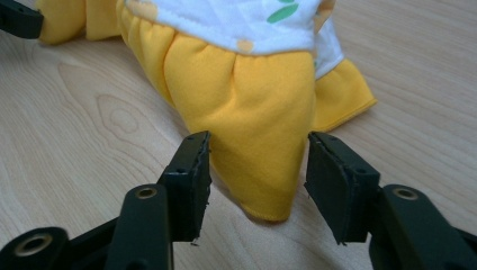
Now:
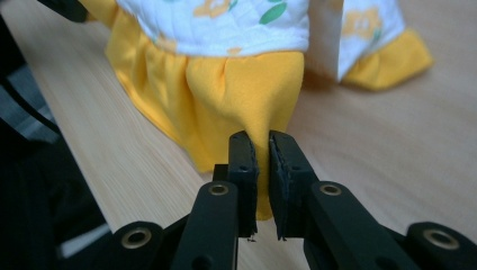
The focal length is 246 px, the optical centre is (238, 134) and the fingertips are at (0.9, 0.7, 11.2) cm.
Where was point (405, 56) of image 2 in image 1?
[344, 92]
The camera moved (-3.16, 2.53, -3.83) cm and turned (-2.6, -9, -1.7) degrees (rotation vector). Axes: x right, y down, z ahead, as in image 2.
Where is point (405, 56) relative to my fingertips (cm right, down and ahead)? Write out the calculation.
Same point in image 1: (344, 92)
Lens distortion: small
Corrected for the turn = (344, 92) rotated by (2.6, 9, 1.7) degrees = (396, 80)
Disparity in y = 80 − 56 = 24 px
Pixels from centre = 80 − 134 = -54 px
Depth = (focal length × move down − pixels from centre × move ahead) / disparity = (246 × 2.53 − (-54) × (-3.83)) / 24 = (622.38 − 206.82) / 24 = 415.56 / 24 = 17.3 cm
Right of the camera ≈ 11.9 cm
Down from the camera ≈ -5.6 cm
Offset = (right, down, depth) − fingertips = (11.9, -5.6, 17.3) − (0.9, 0.7, 11.2) = (11.0, -6.3, 6.1) cm
Is that point where the fingertips would close? no
